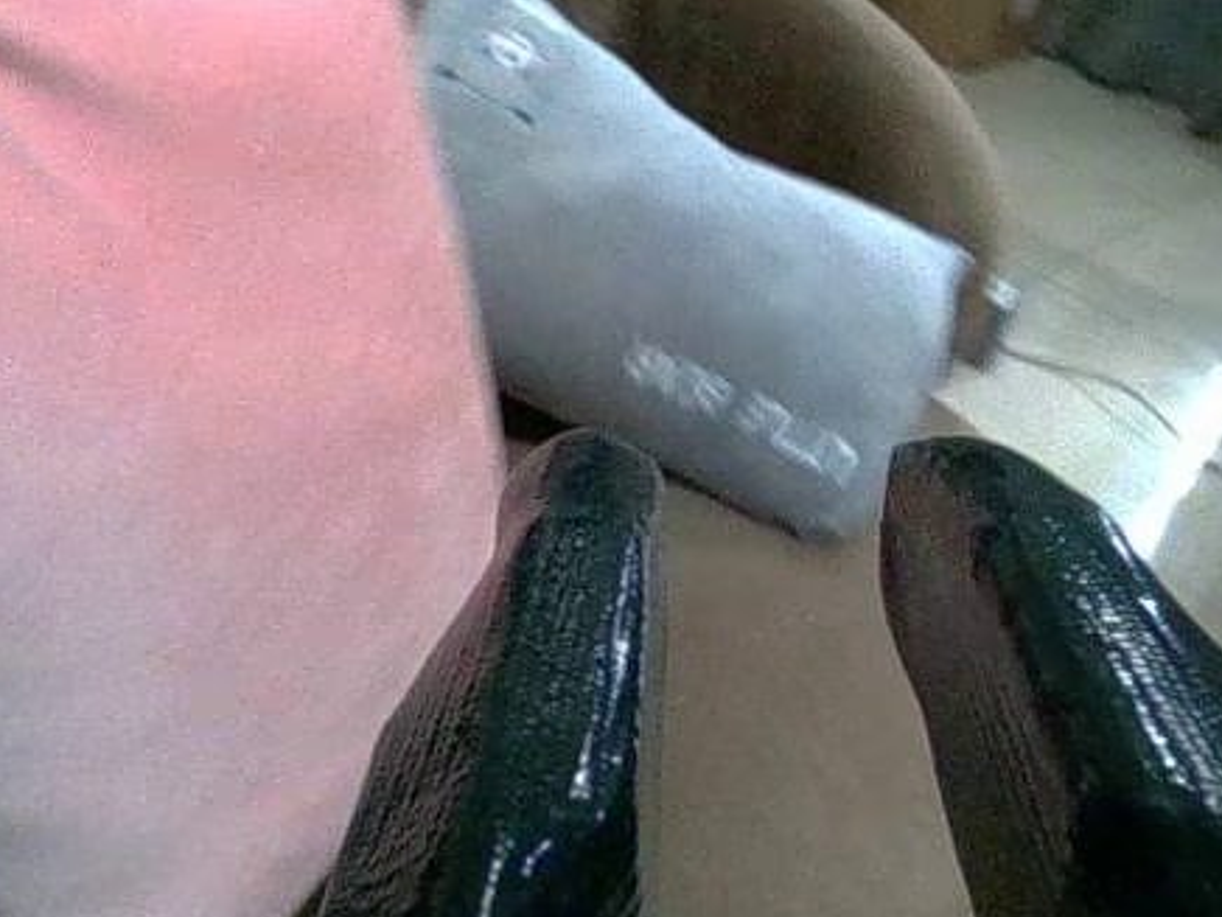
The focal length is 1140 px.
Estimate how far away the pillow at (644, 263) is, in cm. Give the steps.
Actual size ≈ 19.8 cm
Edges: (551, 411), (720, 144)
Size in pixels = √((720 - 551)² + (411 - 144)²) = 316 px
Distance = focal length · actual size / size in pixels = 1140 · 19.8 / 316 = 71.4 cm
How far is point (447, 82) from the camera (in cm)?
66.5
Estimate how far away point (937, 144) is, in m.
0.834
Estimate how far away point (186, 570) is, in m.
0.312
